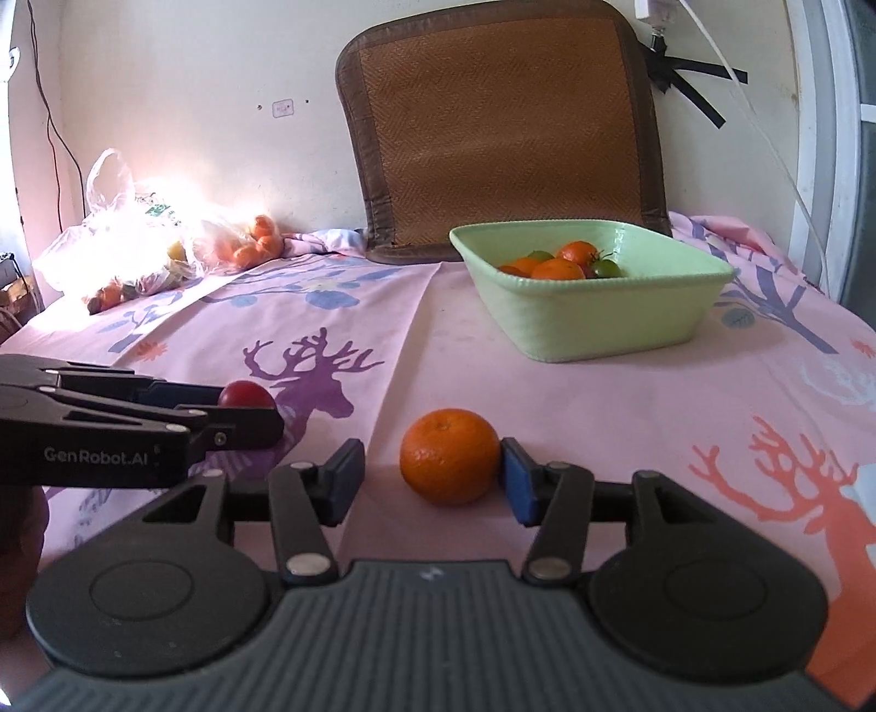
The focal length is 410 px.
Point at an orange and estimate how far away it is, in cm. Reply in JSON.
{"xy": [451, 453], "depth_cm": 13.5}
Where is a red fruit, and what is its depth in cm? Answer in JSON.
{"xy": [241, 394], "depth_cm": 17.2}
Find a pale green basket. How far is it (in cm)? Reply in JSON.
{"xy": [670, 282], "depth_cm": 18.7}
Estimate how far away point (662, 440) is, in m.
0.16
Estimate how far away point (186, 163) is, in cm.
52.5
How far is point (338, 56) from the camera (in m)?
0.42
